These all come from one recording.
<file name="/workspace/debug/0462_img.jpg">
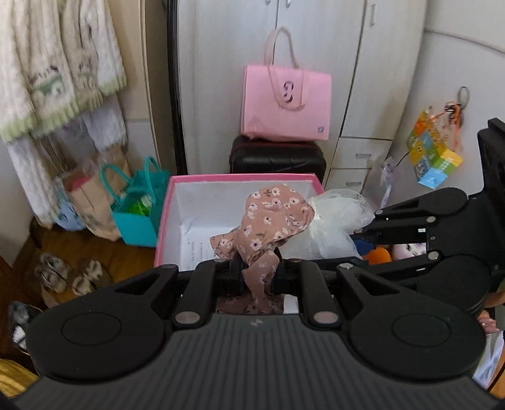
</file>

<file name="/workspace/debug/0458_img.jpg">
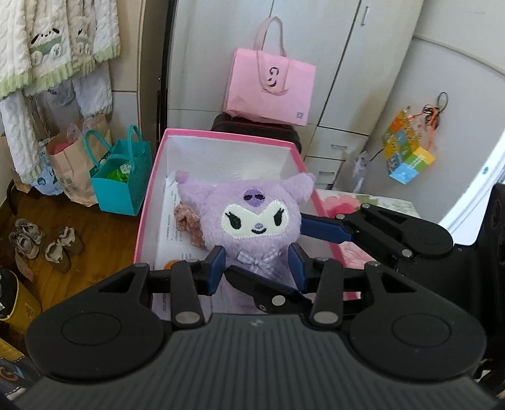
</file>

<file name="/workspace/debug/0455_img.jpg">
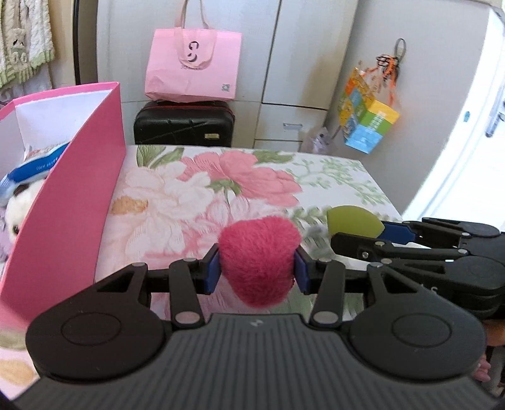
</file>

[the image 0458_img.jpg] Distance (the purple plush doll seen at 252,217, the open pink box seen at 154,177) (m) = 0.162
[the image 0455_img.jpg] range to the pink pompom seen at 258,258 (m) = 0.127
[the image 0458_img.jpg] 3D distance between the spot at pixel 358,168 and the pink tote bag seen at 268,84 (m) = 0.677
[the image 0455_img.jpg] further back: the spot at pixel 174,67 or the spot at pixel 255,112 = spot at pixel 255,112
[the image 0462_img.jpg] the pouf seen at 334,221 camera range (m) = 0.165
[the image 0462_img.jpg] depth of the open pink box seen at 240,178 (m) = 0.318
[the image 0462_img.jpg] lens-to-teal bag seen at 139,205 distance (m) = 0.873
